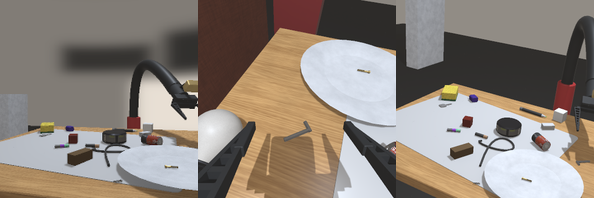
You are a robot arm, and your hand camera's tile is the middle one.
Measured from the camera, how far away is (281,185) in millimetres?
149

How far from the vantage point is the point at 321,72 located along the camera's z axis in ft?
0.902

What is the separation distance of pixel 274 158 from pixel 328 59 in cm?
25.3

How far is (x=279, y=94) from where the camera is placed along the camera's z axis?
23.5 cm

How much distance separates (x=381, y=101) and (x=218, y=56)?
32.3cm

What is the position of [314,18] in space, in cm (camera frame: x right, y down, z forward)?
(16.9, -77.6, 122.5)

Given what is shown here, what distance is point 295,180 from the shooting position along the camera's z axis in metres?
0.154

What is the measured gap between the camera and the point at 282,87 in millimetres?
247

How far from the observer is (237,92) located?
228 millimetres

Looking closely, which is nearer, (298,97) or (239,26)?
(298,97)

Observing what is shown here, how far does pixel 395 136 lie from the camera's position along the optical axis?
0.206 m

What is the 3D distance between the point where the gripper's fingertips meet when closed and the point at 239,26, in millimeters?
286

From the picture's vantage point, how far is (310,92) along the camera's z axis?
247 millimetres

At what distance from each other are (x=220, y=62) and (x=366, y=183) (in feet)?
1.031

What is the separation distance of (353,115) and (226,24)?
287 mm

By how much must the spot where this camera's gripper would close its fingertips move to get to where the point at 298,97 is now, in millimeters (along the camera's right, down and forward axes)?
(0, -24, 129)

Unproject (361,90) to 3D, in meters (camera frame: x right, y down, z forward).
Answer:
(0.127, -0.018, 0.258)

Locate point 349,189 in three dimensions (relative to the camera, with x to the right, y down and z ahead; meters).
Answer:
(0.063, 0.109, 0.154)

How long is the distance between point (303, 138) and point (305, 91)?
0.095 m

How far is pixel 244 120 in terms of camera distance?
19.4 centimetres

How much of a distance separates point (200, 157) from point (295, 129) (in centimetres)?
12.0
